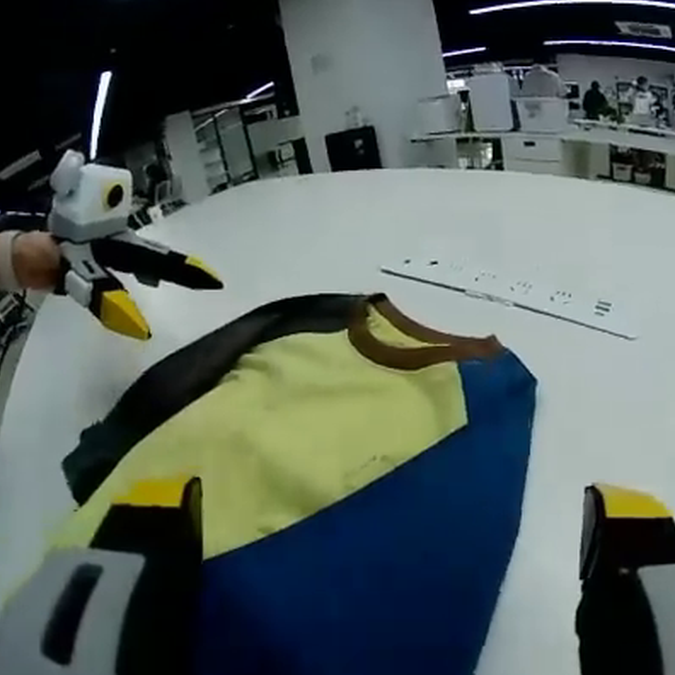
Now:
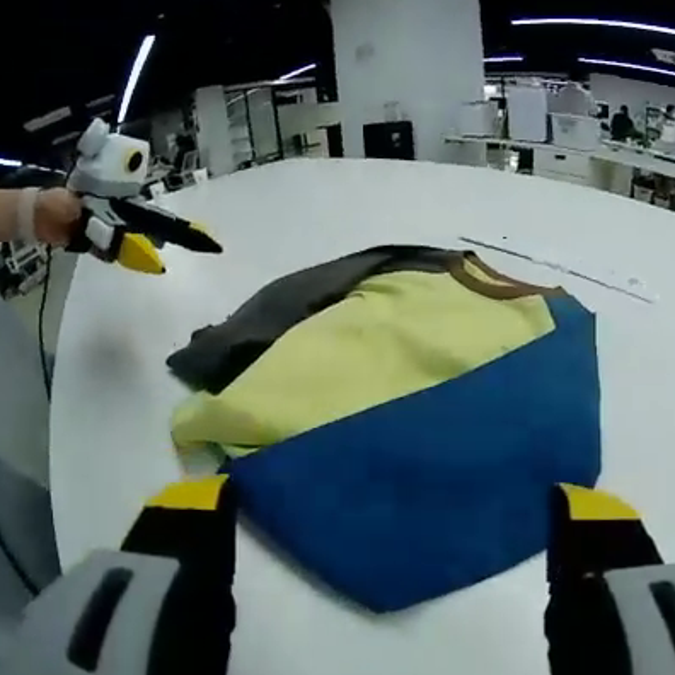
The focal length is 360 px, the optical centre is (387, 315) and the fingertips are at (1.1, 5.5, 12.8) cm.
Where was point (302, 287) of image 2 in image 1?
[184, 365]
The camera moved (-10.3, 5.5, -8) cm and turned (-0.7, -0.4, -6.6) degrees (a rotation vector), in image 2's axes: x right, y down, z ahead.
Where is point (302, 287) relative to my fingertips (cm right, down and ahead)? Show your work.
In image 1: (184, 365)
Lens distortion: too large to triangulate
Estimated depth ≈ 35.4 cm
Right of the camera = (x - centre x) × depth / focal length = (302 - 387) × 35.4 / 360 = -8.4 cm
Down from the camera = (y - centre y) × depth / focal length = (287 - 315) × 35.4 / 360 = -2.8 cm
Offset = (right, down, depth) - fingertips = (-8.4, -2.8, 35.4) - (1.1, 5.5, 12.8) = (-9.5, -8.3, 22.6) cm
Would closing now pinch that exact spot? no
